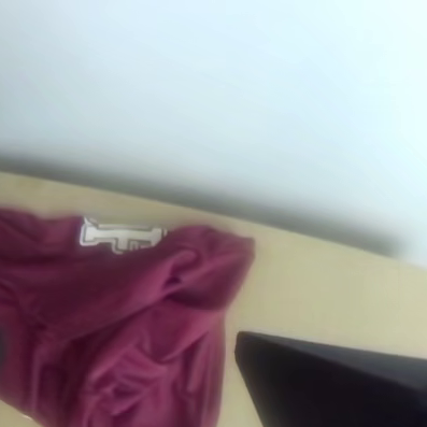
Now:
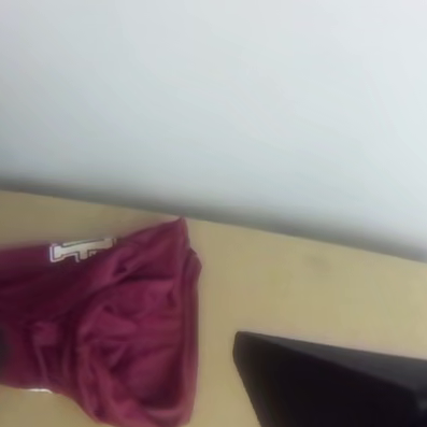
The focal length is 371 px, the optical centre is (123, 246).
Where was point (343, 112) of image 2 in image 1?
[301, 74]
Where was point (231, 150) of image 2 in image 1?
[167, 113]
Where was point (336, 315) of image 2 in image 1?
[274, 318]
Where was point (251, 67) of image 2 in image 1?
[189, 17]
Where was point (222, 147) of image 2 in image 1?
[156, 110]
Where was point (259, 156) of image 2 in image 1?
[199, 121]
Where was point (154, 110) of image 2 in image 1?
[79, 67]
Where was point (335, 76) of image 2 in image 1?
[292, 31]
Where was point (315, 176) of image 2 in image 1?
[265, 147]
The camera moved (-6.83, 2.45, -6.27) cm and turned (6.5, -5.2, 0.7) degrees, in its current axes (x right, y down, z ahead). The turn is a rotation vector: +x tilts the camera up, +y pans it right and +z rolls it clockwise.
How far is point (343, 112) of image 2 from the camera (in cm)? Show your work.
Match in image 1: (301, 74)
Lens distortion: too large to triangulate
Estimated depth ≈ 42.0 cm
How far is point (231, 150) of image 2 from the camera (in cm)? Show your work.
Match in image 1: (167, 113)
Lens distortion: too large to triangulate
Estimated depth ≈ 54.7 cm
